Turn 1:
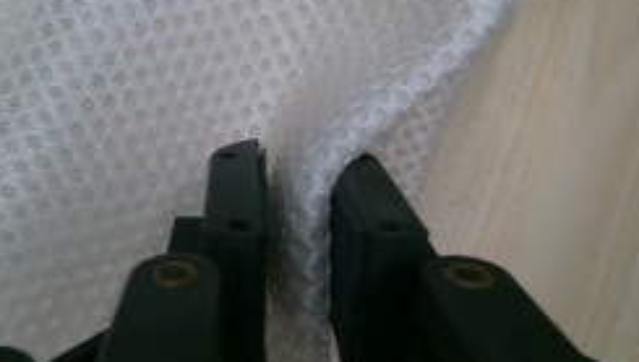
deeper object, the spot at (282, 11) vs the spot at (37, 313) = spot at (282, 11)
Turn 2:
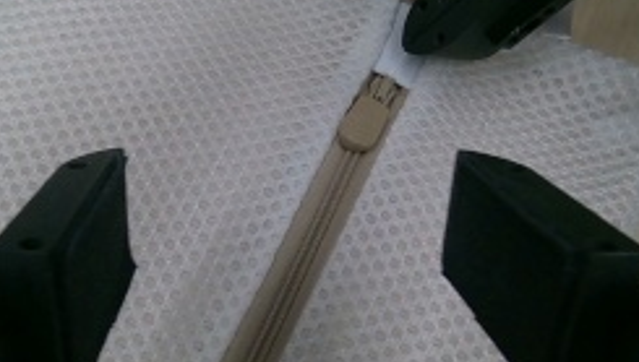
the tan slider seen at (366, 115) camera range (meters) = 0.164
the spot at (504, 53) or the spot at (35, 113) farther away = spot at (504, 53)
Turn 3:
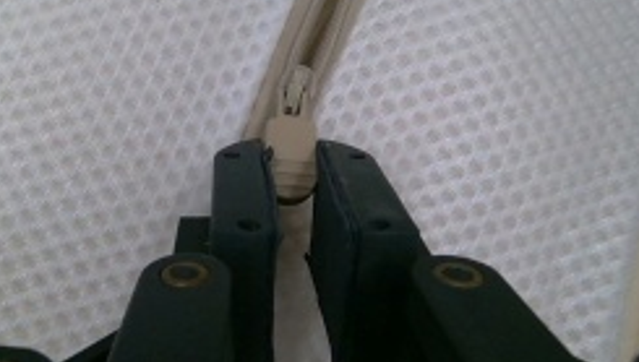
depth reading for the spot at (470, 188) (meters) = 0.127
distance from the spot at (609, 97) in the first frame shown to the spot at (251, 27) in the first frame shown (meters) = 0.092
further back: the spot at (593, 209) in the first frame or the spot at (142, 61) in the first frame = spot at (593, 209) in the first frame
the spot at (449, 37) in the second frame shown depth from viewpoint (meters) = 0.151
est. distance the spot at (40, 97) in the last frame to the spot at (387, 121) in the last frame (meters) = 0.075
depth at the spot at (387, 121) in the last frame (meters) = 0.126
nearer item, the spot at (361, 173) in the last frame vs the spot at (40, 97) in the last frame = spot at (361, 173) in the last frame
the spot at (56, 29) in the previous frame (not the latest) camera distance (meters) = 0.157
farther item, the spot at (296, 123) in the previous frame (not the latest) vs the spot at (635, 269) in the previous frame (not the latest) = spot at (296, 123) in the previous frame (not the latest)
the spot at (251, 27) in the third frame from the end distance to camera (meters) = 0.130
